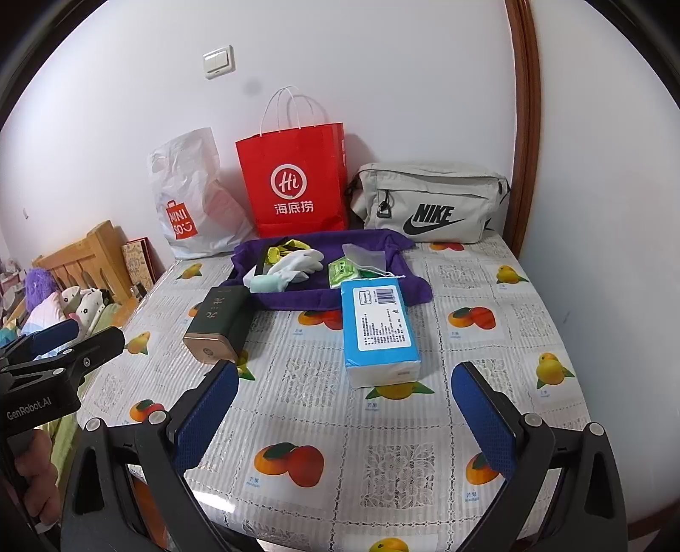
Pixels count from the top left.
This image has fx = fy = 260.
range to the green packet located at column 342, row 271 (metres) = 0.458
the purple cloth located at column 418, row 288 depth (from camera) (metres) = 0.435
nearer of the dark green box located at column 217, row 325 and the red paper bag located at column 293, row 178 = dark green box
extra camera distance the grey Nike pouch located at column 429, row 204 compared to pixel column 217, row 389 (metres) = 0.441
the blue tissue pack located at column 378, row 327 depth value (metres) = 0.325
estimated depth of pixel column 375, row 167 (metres) = 0.524
